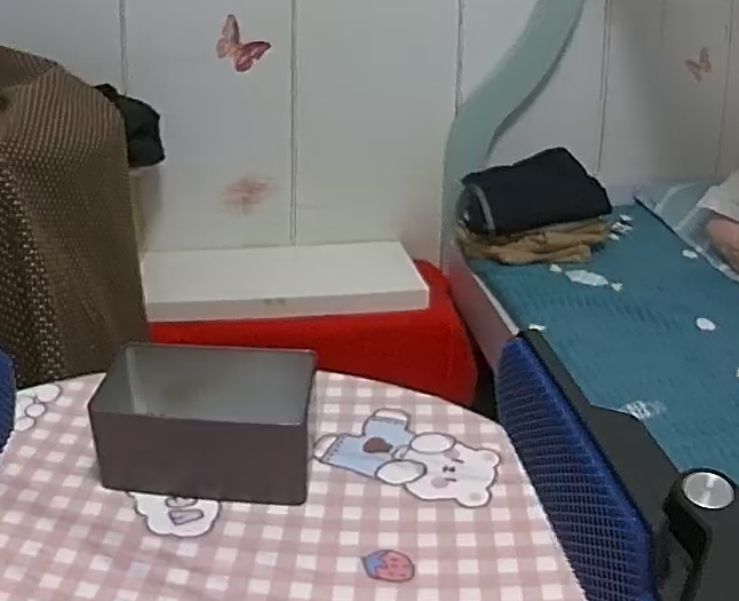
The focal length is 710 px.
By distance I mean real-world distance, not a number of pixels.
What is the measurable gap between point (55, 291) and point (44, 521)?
0.61m

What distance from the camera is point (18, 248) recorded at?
87.9cm

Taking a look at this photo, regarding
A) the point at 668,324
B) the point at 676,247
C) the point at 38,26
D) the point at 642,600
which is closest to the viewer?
the point at 642,600

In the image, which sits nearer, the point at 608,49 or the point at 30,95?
the point at 30,95

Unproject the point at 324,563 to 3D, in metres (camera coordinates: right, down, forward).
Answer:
(-0.022, 0.164, 0.418)

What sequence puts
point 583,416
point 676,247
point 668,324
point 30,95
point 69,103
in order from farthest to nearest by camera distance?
1. point 676,247
2. point 668,324
3. point 69,103
4. point 30,95
5. point 583,416

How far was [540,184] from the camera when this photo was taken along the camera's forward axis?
5.185 ft

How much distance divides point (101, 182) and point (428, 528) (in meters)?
0.95

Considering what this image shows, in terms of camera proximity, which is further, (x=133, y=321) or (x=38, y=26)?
(x=38, y=26)

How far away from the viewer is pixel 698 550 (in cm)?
8.0

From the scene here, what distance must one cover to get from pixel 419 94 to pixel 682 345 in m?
0.88

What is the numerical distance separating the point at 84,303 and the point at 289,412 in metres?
0.70

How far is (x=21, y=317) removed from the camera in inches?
35.74

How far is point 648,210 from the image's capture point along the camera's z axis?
6.117 ft

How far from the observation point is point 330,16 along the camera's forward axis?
5.130 ft

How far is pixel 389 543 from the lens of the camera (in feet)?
1.43

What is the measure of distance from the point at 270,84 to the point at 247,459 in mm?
1322

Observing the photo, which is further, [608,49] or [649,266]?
[608,49]

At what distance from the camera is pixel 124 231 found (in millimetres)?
1274

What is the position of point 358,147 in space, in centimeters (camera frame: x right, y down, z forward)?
(-2.4, -37.4, 171.2)

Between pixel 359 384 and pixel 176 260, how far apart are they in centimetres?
117.1

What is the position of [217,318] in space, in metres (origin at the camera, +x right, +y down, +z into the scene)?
(-0.319, 0.042, 1.481)

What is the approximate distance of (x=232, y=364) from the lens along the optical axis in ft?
1.71
